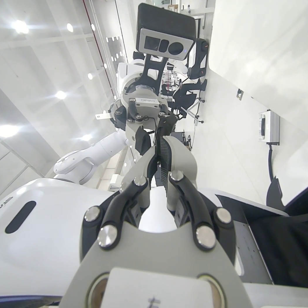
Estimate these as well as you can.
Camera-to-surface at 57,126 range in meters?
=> 4.82 m
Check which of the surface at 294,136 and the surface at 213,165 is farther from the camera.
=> The surface at 213,165
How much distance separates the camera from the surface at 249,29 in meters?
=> 0.24 m
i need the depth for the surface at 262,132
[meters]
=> 0.99 m
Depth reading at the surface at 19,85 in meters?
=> 3.74 m
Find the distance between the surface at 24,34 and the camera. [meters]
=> 3.66 m
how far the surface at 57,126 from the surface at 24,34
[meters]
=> 2.75 m
